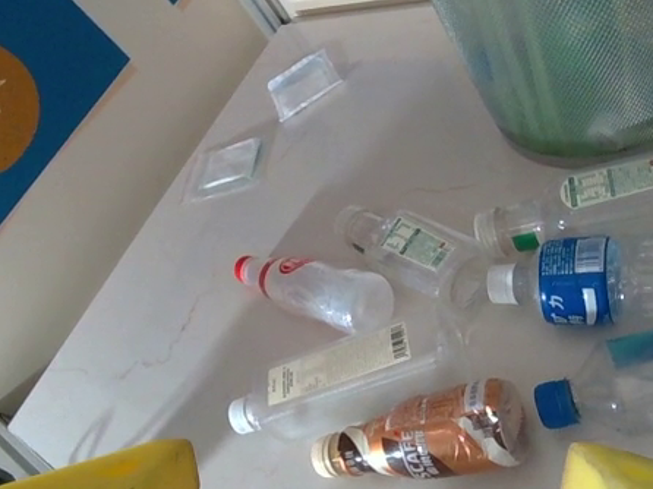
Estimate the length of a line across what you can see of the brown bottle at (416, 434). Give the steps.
Physical size ≈ 5.2 cm
Edges: (411, 399), (423, 477)
Size in the image = √((423 − 411)² + (477 − 399)²) = 79 px
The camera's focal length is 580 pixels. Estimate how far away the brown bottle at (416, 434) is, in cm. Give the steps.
Distance = focal length × physical size / size in the image = 580 × 5.2 / 79 = 38.2 cm
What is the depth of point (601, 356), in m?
0.371
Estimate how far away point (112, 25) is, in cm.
77.4
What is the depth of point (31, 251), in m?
0.744
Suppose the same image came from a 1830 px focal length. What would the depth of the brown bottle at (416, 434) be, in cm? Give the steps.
Distance = focal length × physical size / size in the image = 1830 × 5.2 / 79 = 120.5 cm
